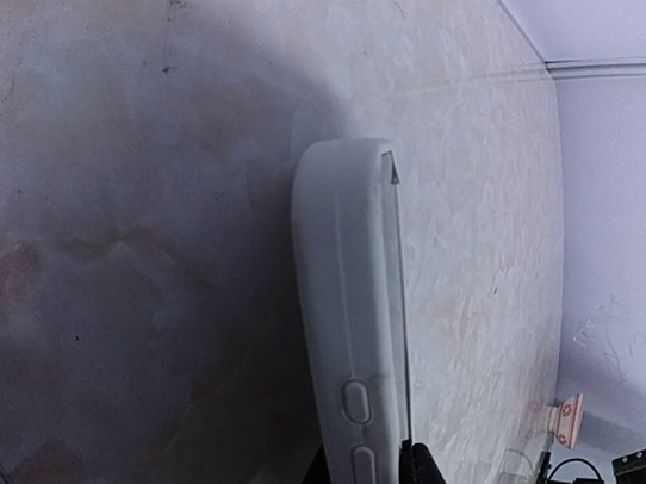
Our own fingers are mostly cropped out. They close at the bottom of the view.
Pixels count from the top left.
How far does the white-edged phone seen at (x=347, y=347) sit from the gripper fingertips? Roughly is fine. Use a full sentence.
The white-edged phone seen at (x=347, y=347) sits 2 inches from the gripper's fingertips.

